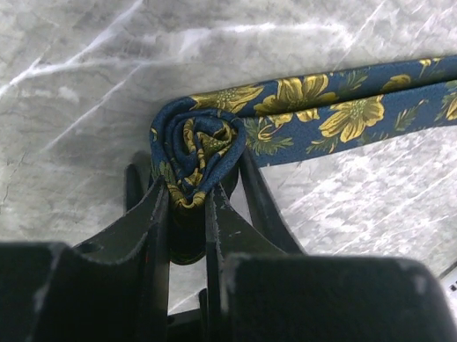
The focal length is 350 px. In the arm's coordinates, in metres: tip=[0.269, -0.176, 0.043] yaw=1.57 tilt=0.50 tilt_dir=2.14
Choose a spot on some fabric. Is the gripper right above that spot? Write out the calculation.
Fabric: at (301, 118)
Spot straight below the gripper: (166, 141)
Offset right in the picture ≈ 0.071 m
Offset up in the picture ≈ 0.005 m
Picture right, in the arm's axes = (cos(yaw), sin(yaw)) = (cos(1.57), sin(1.57)) = (0.001, 1.000)
Picture up, in the arm's axes = (-sin(yaw), cos(yaw)) = (-1.000, 0.001)
Move = offset right × picture right + offset up × picture up = 0.071 × (0.001, 1.000) + 0.005 × (-1.000, 0.001) = (-0.005, 0.071) m
New position = tip + move = (0.269, -0.176) + (-0.005, 0.071) = (0.264, -0.105) m
Length of the move = √((-0.005)² + 0.071²) = 0.071 m
Lined up (within 0.02 m)? 0.071 ≥ 0.02, so no
